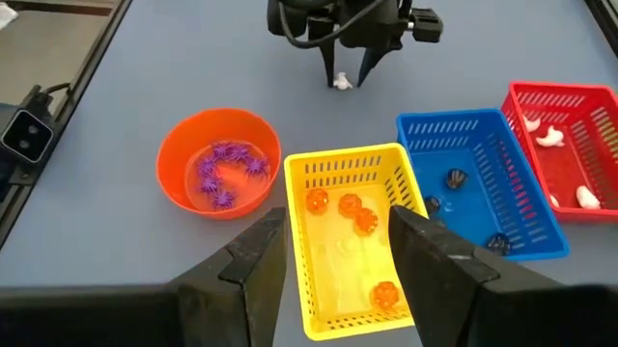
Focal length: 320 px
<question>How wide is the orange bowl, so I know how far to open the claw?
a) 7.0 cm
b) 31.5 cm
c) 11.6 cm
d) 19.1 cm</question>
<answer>c</answer>
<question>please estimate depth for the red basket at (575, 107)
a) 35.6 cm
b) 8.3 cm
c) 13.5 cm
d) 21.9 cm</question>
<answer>a</answer>
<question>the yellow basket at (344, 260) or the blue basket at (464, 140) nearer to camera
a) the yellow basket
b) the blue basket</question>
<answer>a</answer>
